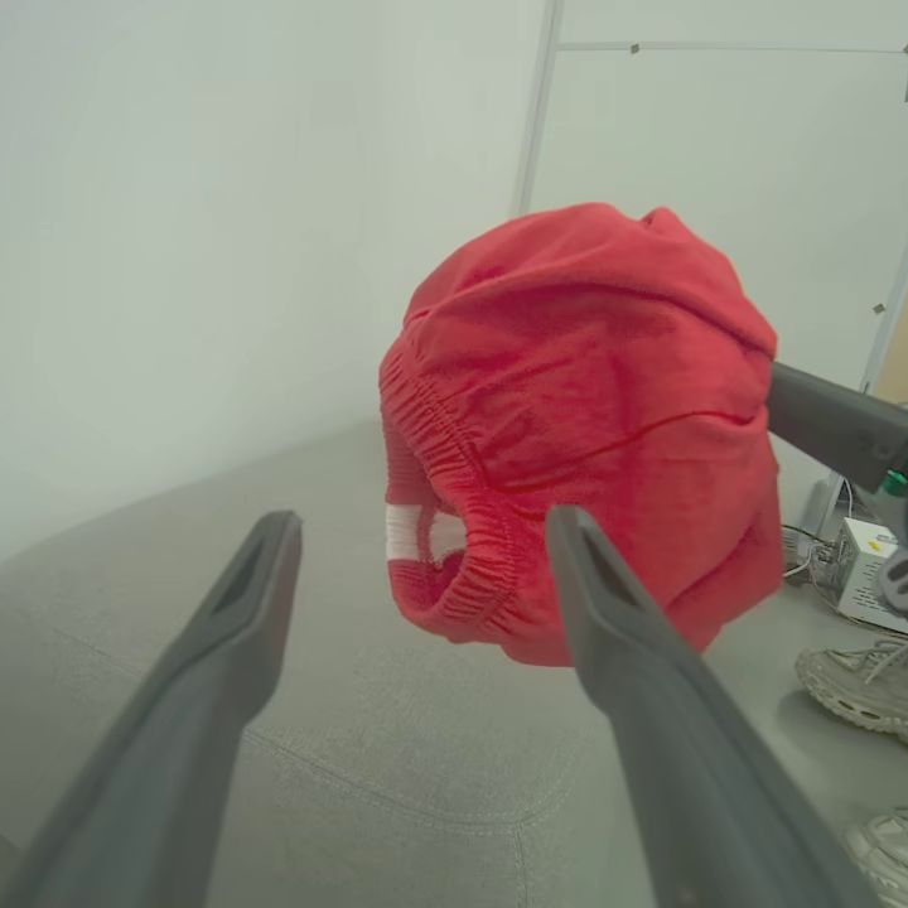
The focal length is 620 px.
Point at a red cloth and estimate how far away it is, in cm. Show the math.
Location: (576, 370)
Endpoints: (386, 440), (766, 428)
Span in the image = √((766 − 386)² + (440 − 428)²) = 380 px
Actual span ≈ 11.0 cm
Depth = focal length × actual span ÷ span in the image = 620 × 11.0 ÷ 380 = 17.9 cm
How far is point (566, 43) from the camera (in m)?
1.394
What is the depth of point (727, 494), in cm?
16.4
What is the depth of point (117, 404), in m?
0.740
